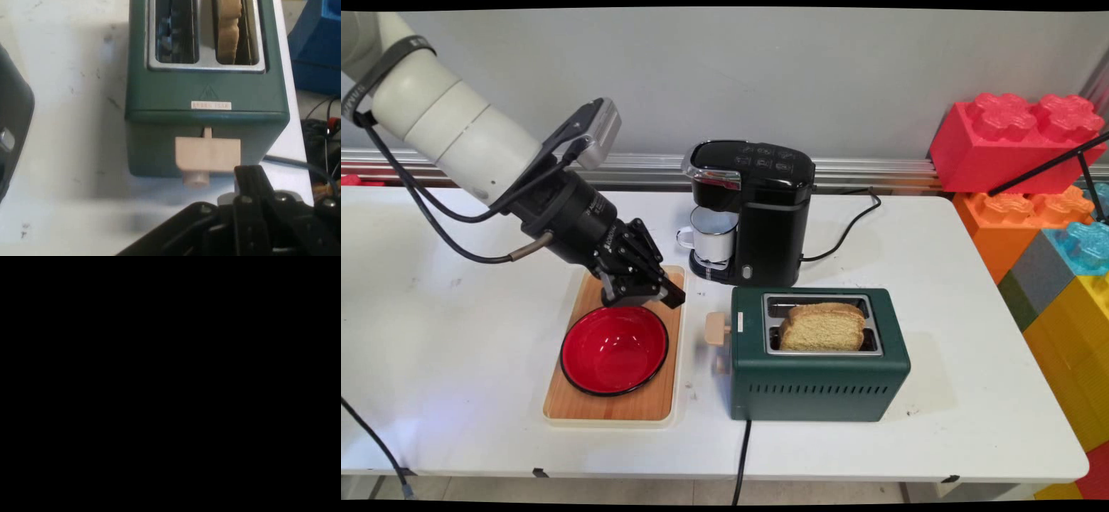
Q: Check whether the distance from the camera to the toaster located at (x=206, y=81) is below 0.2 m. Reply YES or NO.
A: NO
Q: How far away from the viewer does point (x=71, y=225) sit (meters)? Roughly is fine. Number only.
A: 0.39
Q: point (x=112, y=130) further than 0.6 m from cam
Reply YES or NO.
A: NO
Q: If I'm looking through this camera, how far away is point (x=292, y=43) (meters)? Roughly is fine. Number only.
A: 1.03
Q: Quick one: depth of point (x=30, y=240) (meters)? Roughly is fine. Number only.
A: 0.38
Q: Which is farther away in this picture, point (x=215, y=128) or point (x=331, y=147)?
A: point (x=331, y=147)
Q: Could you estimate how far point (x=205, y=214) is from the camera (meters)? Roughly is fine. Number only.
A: 0.13
